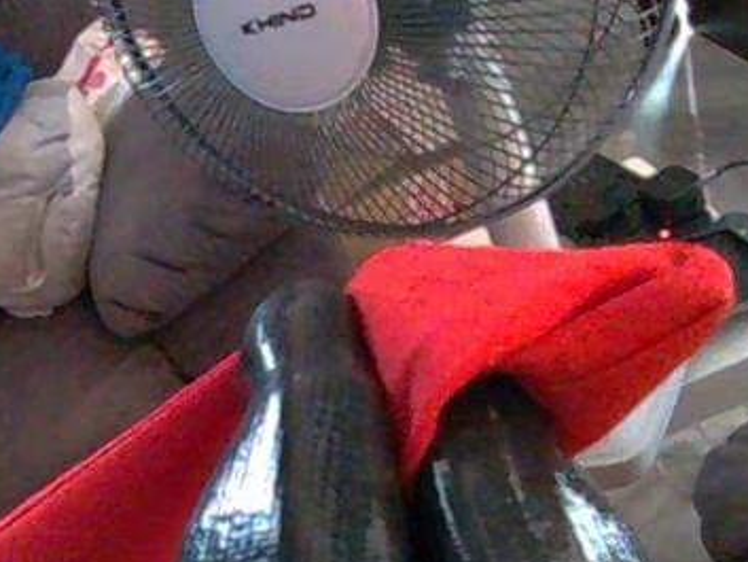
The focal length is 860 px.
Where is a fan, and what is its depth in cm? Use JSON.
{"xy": [295, 20], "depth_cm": 42.9}
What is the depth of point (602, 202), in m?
0.813
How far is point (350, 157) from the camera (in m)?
0.542
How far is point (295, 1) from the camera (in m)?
0.423
